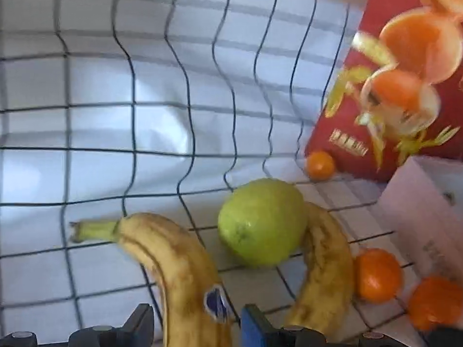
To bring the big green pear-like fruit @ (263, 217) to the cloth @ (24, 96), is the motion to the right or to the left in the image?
left

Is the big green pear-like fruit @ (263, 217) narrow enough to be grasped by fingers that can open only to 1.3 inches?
no

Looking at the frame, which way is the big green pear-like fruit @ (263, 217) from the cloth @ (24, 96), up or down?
down

